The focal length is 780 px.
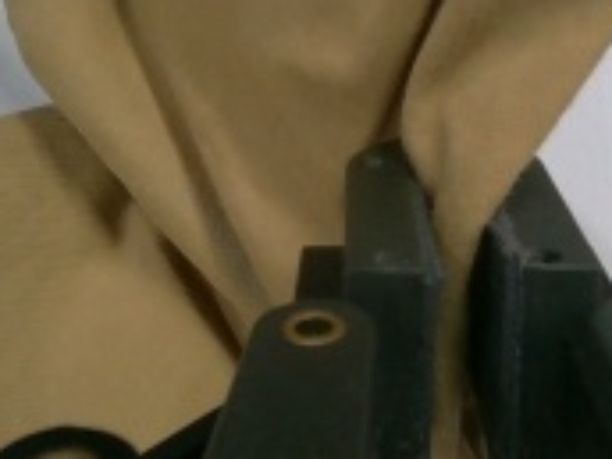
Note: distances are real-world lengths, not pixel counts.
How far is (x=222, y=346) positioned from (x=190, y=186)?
0.047 metres

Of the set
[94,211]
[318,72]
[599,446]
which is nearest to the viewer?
[599,446]

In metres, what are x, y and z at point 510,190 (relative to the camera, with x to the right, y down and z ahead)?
(0.024, -0.005, 0.088)

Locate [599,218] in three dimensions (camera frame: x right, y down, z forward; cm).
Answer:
(7.8, -0.3, 19.9)

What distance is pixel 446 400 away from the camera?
90mm

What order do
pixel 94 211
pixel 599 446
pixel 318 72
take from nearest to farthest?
pixel 599 446
pixel 318 72
pixel 94 211

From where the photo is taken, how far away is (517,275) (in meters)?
0.076

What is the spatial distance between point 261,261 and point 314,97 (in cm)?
3.7

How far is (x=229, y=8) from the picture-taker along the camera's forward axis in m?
0.106

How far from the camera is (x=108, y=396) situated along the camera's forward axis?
0.606 feet

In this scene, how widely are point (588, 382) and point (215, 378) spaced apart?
0.123 metres

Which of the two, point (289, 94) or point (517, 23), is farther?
point (289, 94)

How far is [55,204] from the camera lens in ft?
0.706

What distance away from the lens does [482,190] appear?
0.086 metres

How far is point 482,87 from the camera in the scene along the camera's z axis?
0.281 ft

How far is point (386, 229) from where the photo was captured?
8.2cm

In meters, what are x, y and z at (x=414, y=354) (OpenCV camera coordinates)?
(0.011, 0.012, 0.077)

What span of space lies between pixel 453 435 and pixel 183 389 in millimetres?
101

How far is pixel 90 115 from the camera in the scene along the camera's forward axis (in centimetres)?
15.3

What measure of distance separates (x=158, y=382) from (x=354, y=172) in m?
0.106

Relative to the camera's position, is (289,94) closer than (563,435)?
No
